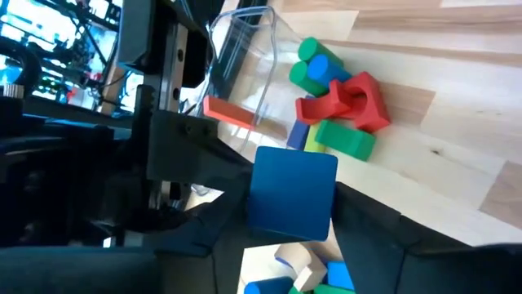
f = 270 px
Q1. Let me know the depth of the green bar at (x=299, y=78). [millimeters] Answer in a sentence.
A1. Measured from the camera, the green bar at (x=299, y=78) is 325 mm away.

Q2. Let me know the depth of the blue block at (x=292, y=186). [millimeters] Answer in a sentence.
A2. Measured from the camera, the blue block at (x=292, y=186) is 96 mm away.

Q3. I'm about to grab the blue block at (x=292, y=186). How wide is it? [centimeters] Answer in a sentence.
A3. Width-wise, the blue block at (x=292, y=186) comes in at 3.0 cm.

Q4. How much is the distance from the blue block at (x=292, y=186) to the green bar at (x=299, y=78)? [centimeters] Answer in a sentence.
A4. Going straight from the blue block at (x=292, y=186) to the green bar at (x=299, y=78) covers 25.3 cm.

